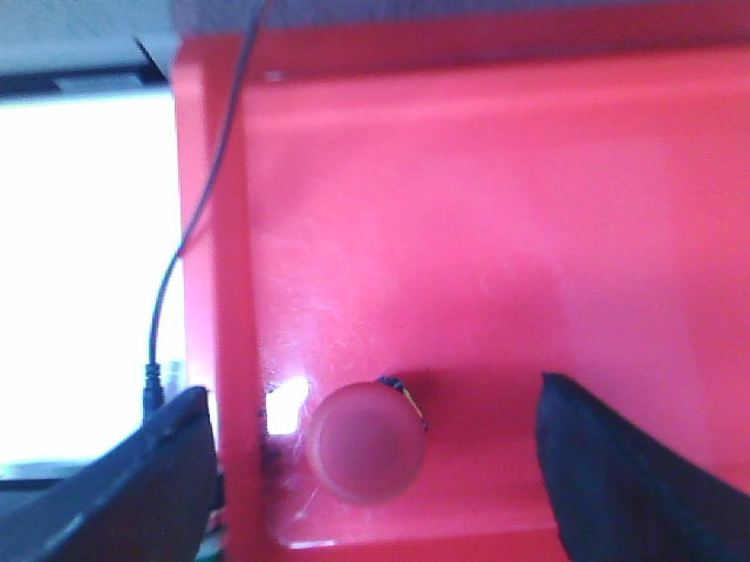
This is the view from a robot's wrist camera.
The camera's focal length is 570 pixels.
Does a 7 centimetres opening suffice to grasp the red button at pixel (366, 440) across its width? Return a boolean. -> True
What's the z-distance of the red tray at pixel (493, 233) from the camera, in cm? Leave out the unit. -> 27.1
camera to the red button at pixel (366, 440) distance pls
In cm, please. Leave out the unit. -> 18.3
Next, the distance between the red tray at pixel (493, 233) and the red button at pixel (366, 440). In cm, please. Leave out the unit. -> 12.8
